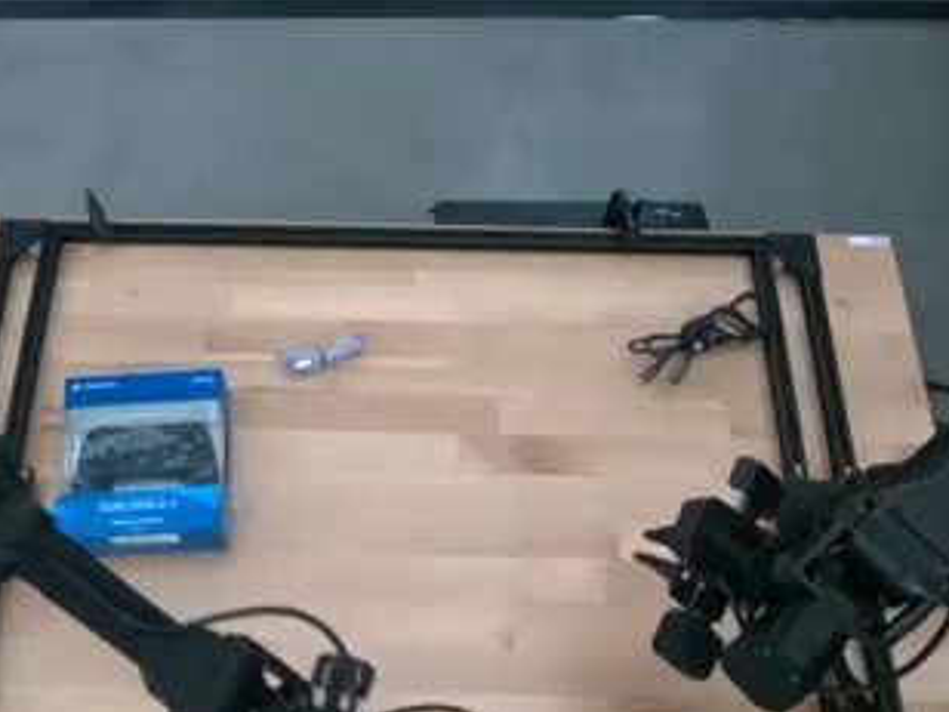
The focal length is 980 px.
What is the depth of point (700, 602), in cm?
79.0
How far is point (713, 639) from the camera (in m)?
0.782
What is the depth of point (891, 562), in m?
0.647
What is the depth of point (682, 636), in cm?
76.5
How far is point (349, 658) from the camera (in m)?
0.867
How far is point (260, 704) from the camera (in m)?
0.753
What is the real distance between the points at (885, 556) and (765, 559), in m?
0.111
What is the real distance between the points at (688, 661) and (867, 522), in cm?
18.6
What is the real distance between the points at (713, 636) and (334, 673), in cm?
32.2
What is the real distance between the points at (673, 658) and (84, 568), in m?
0.448
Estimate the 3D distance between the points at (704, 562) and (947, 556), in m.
0.160
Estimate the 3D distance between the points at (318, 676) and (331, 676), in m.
0.012
